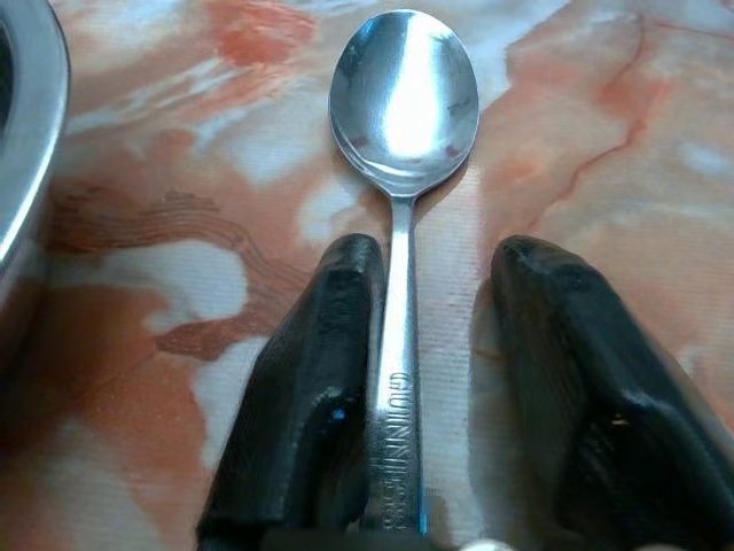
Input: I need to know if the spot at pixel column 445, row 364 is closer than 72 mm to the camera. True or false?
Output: false
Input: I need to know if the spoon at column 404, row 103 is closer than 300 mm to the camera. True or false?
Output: true
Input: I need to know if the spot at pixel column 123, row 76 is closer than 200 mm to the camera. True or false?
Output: true
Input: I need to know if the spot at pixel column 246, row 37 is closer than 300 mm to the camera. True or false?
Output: true
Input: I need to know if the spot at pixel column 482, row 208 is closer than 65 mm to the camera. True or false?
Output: false
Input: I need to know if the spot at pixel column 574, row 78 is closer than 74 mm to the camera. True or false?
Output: false
